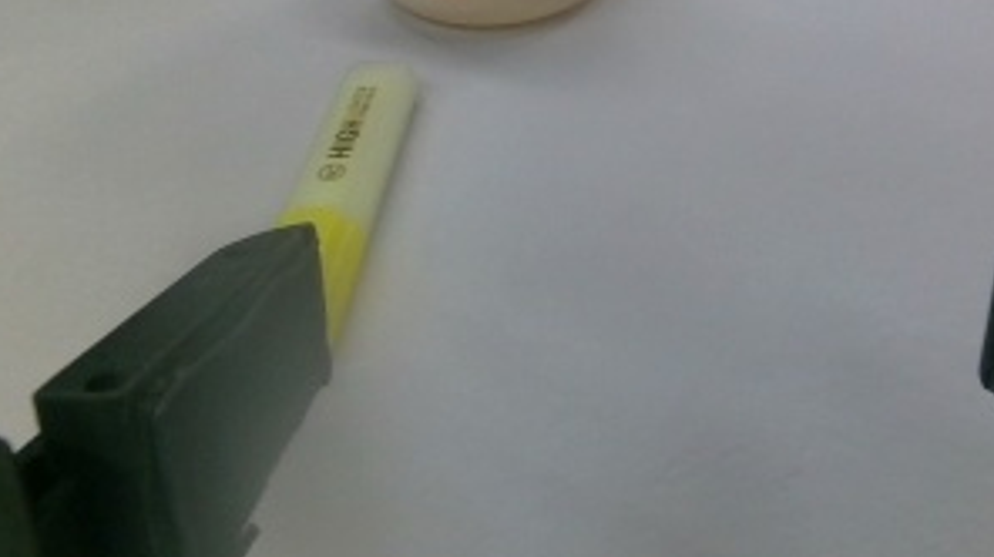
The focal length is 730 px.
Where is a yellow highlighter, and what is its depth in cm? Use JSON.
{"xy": [334, 206], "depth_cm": 19.3}
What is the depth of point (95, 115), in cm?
25.2
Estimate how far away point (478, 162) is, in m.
0.228
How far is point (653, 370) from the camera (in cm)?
17.0
